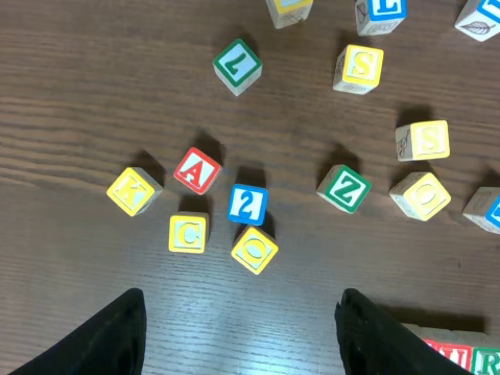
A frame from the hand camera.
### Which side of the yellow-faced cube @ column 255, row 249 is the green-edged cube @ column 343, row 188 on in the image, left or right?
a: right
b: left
a

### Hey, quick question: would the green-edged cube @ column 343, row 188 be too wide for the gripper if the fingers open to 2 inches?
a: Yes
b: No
b

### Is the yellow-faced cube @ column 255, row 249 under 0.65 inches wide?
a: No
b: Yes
a

